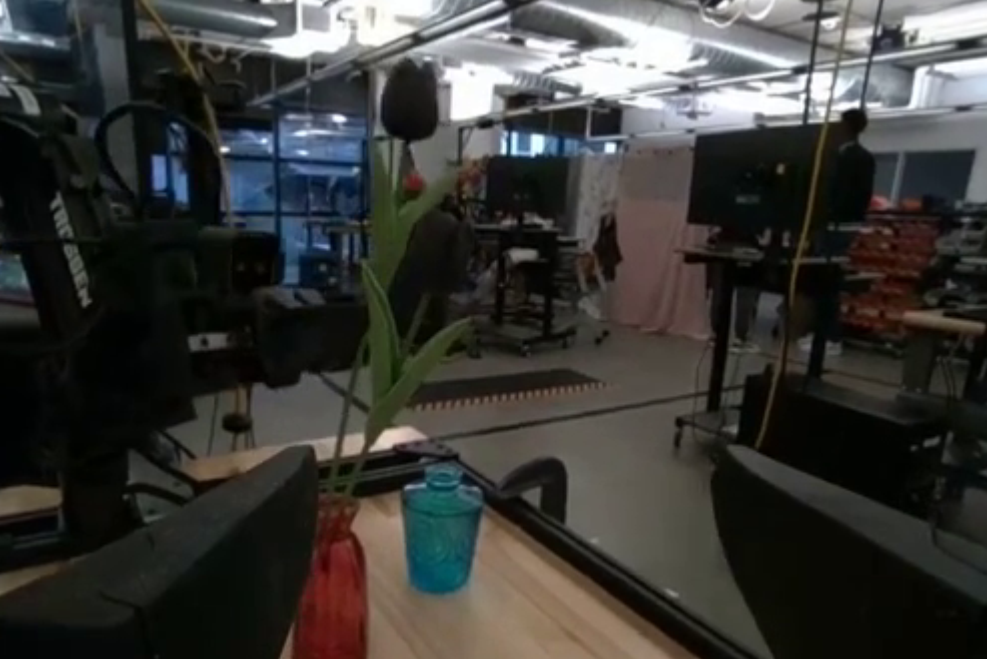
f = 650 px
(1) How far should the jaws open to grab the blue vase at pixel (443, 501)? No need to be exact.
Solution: 6 cm
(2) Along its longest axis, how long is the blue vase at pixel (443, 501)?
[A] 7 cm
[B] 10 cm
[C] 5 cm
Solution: B
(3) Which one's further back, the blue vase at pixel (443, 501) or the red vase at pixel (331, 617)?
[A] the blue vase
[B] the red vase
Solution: A
